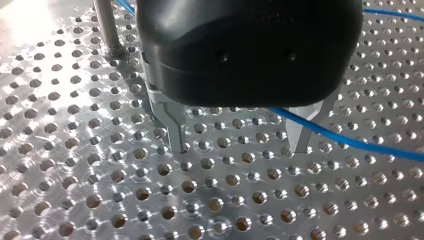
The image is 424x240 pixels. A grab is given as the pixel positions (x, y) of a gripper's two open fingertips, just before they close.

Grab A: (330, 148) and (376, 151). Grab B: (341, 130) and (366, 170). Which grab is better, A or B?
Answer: B

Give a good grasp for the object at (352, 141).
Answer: [[336, 130], [358, 166]]

